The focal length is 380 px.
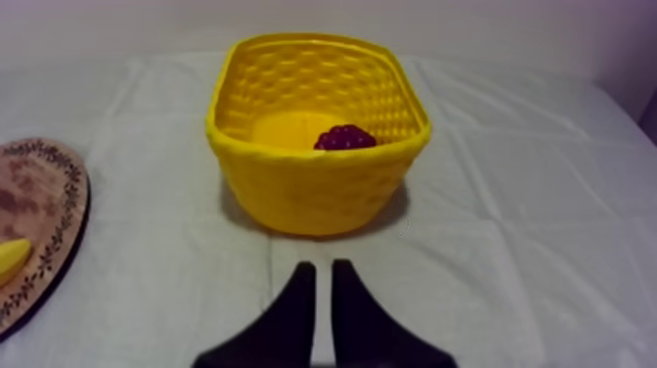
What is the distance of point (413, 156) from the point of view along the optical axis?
0.952 feet

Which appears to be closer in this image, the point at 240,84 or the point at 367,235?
the point at 367,235

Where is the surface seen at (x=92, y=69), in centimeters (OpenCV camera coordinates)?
(-42.2, -19.8, 52.7)

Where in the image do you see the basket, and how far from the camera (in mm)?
[292,186], 278 mm

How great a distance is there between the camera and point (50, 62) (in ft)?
1.76

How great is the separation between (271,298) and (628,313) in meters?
0.36

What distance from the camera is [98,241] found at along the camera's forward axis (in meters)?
0.30

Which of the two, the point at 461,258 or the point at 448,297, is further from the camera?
the point at 461,258

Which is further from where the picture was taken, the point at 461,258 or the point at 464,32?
the point at 464,32

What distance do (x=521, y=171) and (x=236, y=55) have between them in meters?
0.36

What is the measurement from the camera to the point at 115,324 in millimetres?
251

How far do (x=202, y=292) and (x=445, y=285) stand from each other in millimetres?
205

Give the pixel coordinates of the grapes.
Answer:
(343, 138)

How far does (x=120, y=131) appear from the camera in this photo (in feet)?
1.37

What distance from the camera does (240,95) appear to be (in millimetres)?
398

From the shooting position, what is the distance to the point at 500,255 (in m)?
0.34

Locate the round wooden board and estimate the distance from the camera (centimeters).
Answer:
[40, 210], 31.1 centimeters

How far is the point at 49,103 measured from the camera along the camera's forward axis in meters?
0.45

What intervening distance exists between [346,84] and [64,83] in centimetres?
47.0

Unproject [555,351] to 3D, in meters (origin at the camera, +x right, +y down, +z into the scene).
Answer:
(0.190, 0.146, 0.271)

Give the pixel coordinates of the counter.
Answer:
(518, 245)
